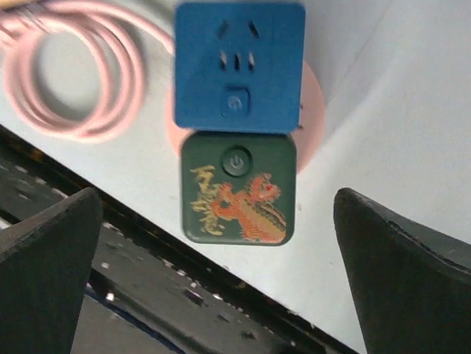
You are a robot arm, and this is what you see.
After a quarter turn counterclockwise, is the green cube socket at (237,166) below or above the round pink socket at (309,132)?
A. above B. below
B
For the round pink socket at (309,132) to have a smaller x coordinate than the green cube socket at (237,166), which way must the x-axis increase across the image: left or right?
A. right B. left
B
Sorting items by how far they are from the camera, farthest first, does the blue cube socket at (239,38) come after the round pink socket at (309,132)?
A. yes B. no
A
